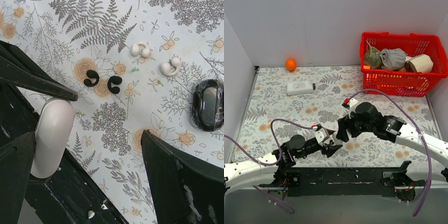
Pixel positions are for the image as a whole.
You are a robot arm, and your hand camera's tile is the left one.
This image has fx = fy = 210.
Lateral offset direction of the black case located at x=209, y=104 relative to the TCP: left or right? Pretty sure it's right.
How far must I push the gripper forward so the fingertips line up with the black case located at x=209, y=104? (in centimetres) Approx. 8.9 cm.
